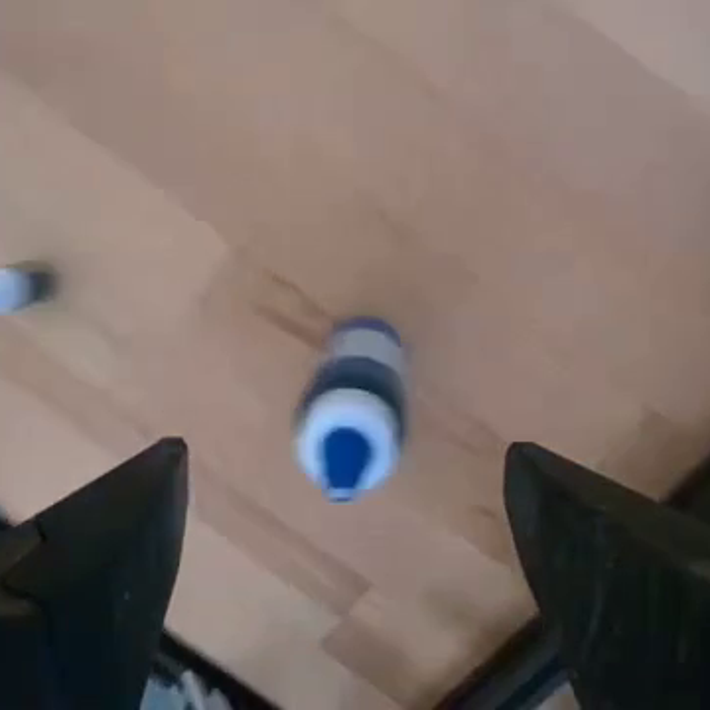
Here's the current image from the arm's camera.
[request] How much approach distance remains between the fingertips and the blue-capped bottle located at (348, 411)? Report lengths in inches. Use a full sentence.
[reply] The along-axis distance from the fingertips to the blue-capped bottle located at (348, 411) works out to 2.6 inches.
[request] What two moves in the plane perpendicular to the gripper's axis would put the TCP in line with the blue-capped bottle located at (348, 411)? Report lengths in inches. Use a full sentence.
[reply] The in-plane displacement from the gripper axis to the blue-capped bottle located at (348, 411) amounts to 0.2 inches right and 0.9 inches down.
